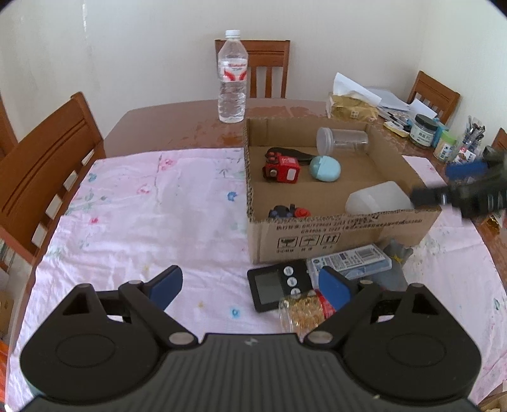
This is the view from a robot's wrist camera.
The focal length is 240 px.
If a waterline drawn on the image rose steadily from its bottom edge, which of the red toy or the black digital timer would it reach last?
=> The red toy
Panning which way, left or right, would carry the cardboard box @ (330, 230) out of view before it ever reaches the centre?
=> Left
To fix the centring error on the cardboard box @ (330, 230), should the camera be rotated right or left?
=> Right
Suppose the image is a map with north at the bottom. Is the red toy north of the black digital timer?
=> No
